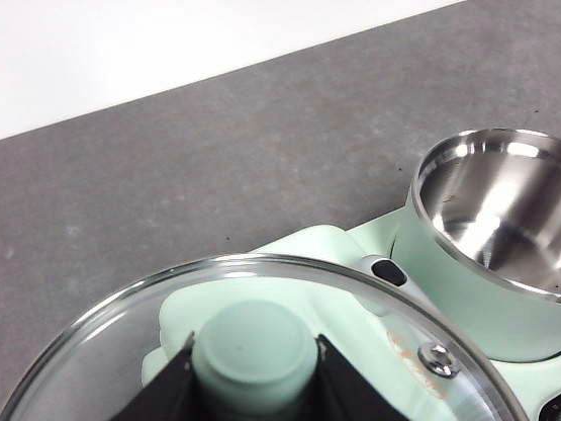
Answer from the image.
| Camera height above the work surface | 0.370m |
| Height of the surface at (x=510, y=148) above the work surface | 0.133m |
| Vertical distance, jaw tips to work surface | 0.250m |
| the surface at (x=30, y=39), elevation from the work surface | 0.112m |
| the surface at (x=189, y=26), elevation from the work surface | 0.079m |
